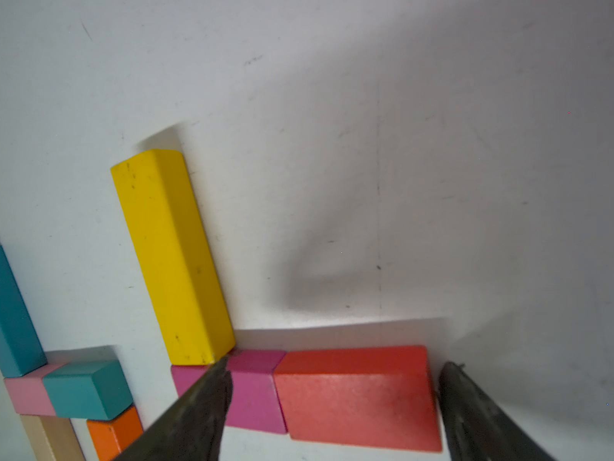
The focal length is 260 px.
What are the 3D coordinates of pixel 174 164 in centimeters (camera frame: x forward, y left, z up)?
(11.6, 5.6, 2.7)

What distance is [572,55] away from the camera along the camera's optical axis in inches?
2.62

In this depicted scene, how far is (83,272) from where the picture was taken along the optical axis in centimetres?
17.0

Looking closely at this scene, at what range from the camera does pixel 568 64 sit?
0.220ft

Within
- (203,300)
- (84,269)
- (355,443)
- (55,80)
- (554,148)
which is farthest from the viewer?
(84,269)

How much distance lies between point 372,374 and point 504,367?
4.7cm

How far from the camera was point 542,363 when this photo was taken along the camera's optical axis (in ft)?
0.27

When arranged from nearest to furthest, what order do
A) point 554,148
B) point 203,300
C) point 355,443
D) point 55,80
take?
point 554,148, point 355,443, point 203,300, point 55,80

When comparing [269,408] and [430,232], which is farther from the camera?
[269,408]

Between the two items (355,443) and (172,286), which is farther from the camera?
(172,286)

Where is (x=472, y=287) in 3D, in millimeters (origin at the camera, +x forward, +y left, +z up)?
(86, -58, -18)

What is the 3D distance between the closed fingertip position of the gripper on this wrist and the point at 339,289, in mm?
31

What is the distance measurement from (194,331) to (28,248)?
0.512ft

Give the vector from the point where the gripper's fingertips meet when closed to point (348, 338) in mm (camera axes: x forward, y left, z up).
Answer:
(14, -6, 8)

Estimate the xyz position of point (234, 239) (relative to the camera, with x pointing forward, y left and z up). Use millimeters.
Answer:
(122, 33, -4)

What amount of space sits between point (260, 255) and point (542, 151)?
0.11 metres

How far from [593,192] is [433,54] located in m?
0.06

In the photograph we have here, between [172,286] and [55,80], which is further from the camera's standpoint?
[55,80]

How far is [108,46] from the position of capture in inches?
5.03

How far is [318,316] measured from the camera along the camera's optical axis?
11.1 centimetres

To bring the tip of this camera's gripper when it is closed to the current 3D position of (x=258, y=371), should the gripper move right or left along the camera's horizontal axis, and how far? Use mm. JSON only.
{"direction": "left", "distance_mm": 32}

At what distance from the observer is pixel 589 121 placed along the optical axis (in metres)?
0.07

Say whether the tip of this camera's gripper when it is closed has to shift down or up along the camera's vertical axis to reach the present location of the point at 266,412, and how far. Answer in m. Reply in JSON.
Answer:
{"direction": "down", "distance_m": 0.022}

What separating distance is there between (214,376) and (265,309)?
0.118 feet

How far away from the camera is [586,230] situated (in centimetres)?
7.2

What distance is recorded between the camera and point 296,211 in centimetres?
10.6

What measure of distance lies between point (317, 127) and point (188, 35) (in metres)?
0.07
